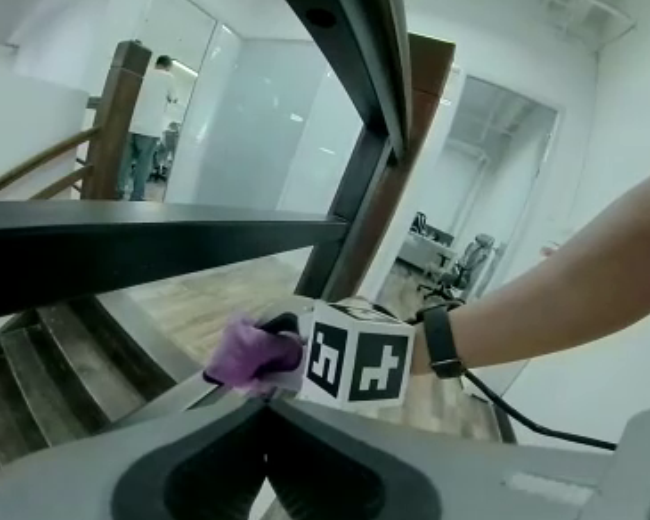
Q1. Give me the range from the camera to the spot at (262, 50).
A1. Roughly 2.58 m

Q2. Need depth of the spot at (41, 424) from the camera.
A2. Roughly 0.56 m

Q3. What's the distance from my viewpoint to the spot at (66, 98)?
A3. Roughly 0.80 m

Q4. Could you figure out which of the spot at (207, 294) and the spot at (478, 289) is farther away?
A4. The spot at (478, 289)

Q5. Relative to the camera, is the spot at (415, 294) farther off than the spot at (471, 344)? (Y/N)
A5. Y

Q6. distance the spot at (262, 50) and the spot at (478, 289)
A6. Roughly 3.79 m

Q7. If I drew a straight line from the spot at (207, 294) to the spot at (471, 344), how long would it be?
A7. Roughly 1.52 m

